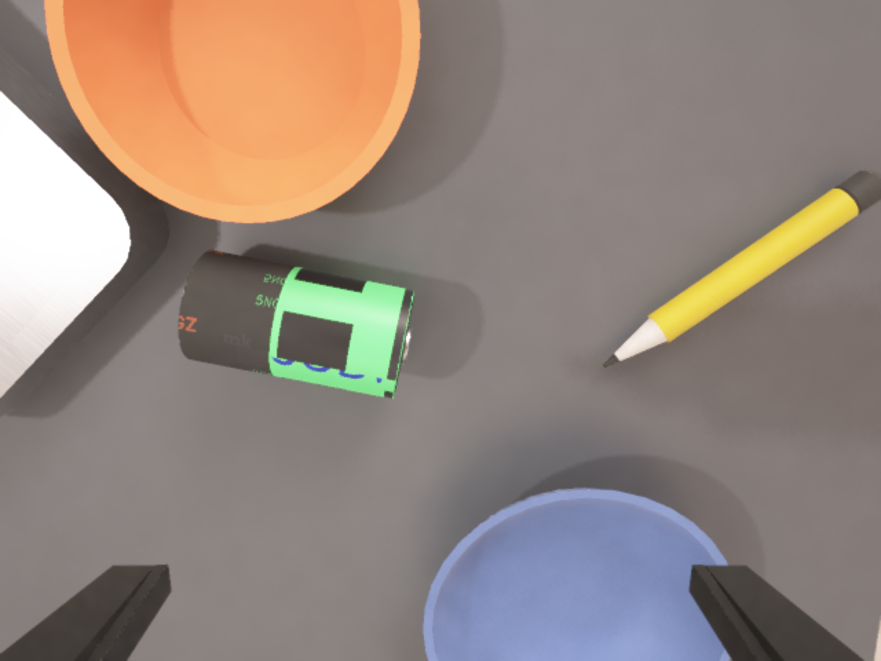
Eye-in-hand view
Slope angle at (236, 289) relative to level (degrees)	38
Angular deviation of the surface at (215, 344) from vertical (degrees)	68
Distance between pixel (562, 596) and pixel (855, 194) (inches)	6.4
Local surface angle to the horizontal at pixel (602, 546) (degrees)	0
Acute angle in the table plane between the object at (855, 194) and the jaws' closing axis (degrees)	38
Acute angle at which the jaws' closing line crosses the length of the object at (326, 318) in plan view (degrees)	11
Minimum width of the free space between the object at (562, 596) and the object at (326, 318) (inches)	1.9
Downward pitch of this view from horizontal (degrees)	75
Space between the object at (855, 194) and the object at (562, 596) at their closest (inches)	1.5
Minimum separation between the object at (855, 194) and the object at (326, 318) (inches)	2.5
